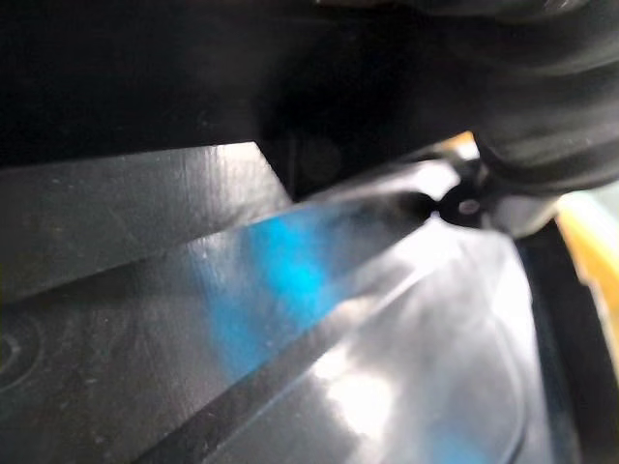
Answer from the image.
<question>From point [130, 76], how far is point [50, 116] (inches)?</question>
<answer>0.7 inches</answer>
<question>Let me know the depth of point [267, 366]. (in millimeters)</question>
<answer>75 millimeters</answer>
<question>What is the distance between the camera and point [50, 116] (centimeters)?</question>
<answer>5.4 centimeters</answer>
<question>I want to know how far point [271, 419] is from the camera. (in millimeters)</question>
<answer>70 millimeters</answer>
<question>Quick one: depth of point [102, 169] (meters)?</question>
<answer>0.069 meters</answer>
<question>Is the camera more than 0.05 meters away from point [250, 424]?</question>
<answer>Yes</answer>
